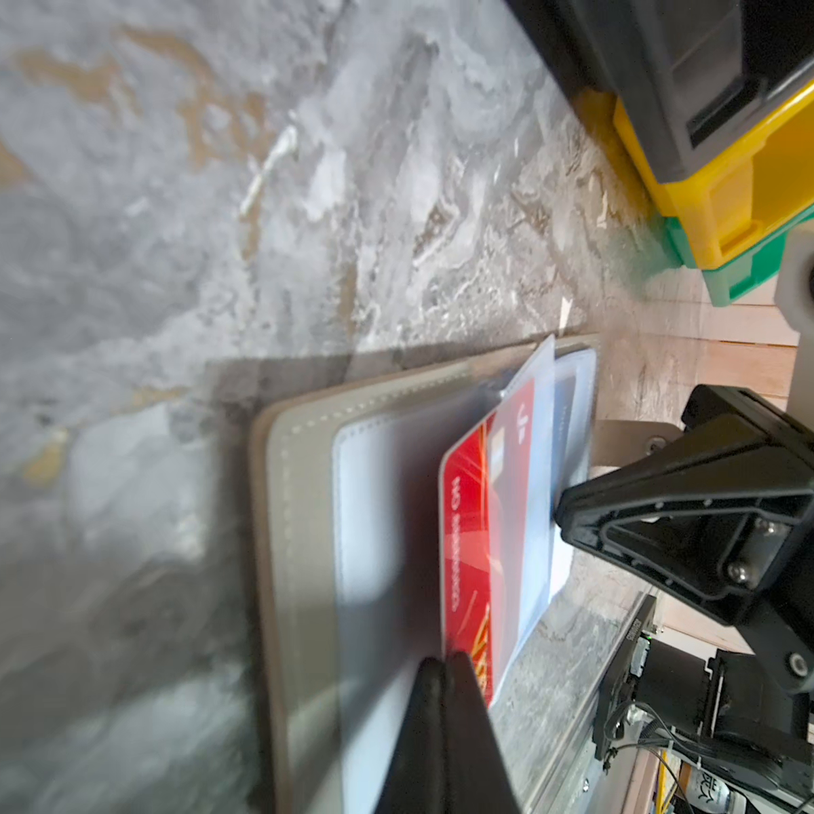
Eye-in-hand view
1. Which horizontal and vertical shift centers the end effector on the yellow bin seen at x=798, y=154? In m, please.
Right: 0.170 meters and up: 0.096 meters.
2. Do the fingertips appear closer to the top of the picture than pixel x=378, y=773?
Yes.
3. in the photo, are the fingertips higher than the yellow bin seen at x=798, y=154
No.
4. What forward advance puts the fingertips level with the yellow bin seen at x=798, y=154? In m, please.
0.180 meters.
